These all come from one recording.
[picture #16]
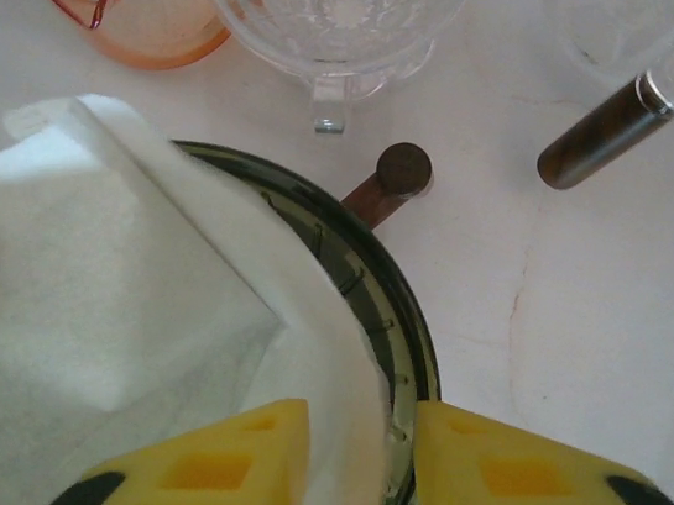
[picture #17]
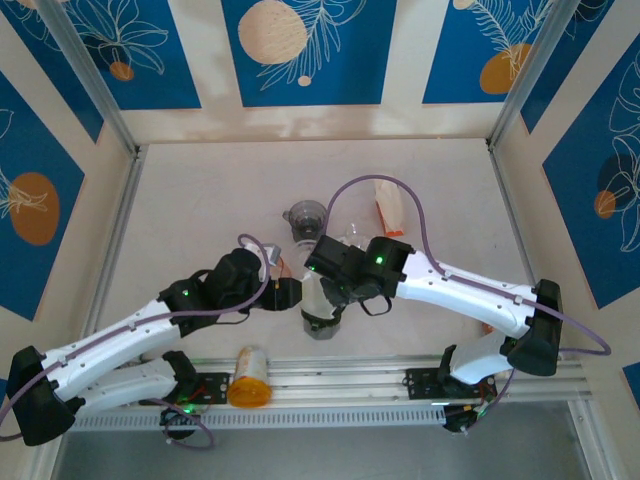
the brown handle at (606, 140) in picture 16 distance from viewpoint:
18.8 centimetres
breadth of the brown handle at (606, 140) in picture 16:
2.0 centimetres
